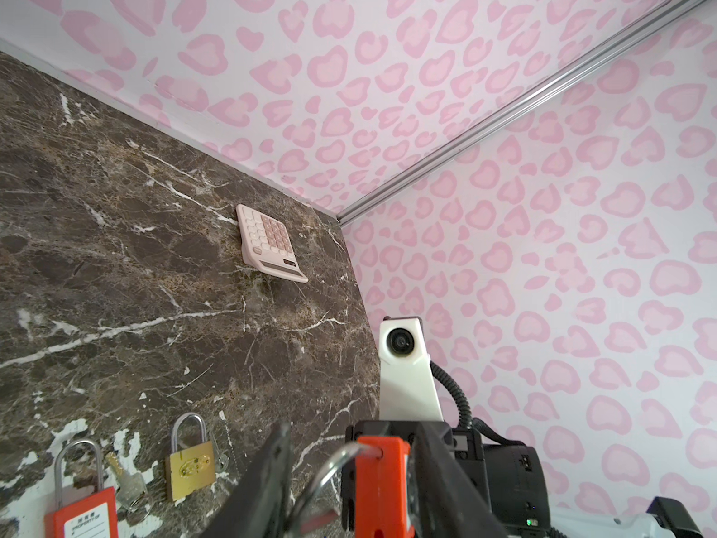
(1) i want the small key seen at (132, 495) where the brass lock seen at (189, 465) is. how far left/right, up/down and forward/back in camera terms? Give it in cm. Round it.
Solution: right 3 centimetres, up 0 centimetres, forward 4 centimetres
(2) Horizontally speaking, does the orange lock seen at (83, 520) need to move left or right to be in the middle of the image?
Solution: right
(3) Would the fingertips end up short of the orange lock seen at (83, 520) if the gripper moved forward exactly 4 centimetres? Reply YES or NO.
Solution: YES
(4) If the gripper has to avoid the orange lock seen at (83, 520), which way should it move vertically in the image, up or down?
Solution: up
